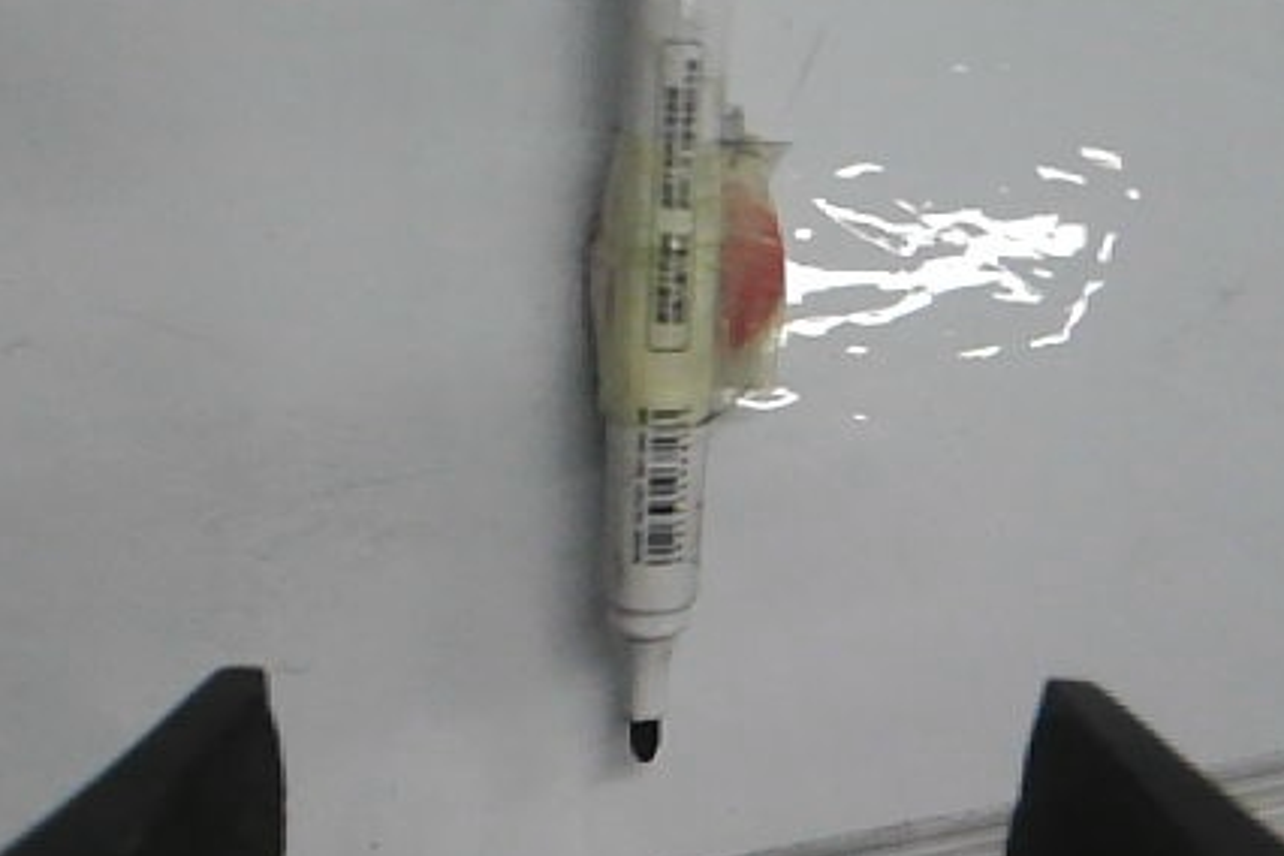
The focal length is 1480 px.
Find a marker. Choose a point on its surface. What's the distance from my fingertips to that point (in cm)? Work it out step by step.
Where the fingertips would meet: at (644, 777), depth ≈ 11.6 cm
Marker: at (658, 251), depth ≈ 21.1 cm
Ahead = object depth − fingertip depth = 21.1 − 11.6 = 9.5 cm
Right of the fingertips ≈ 0.2 cm
Down from the fingertips ≈ -4.8 cm
Distance = √(ahead² + right² + down²) = √(9.5² + 0.2² + (-4.8)²) = 10.6 cm
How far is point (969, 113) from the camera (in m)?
0.24
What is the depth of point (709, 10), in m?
0.21
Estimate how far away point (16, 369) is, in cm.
22.8
